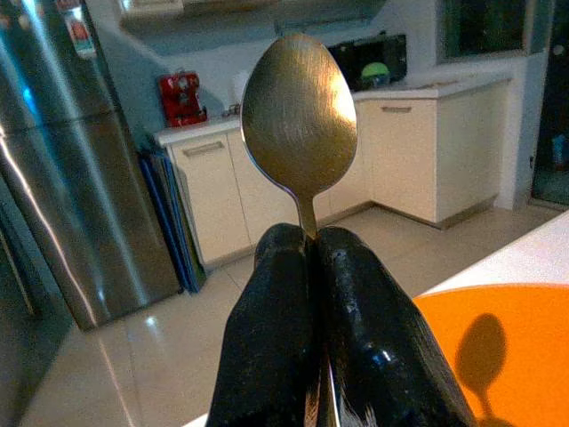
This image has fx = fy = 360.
Identify the one closer to the camera: the point at (38, 44) or the point at (276, 75).
The point at (276, 75)

What's the camera depth reading for the point at (357, 318)?
61 millimetres

Is the point at (418, 310) more than 52 millimetres from where the picture was taken?
Yes

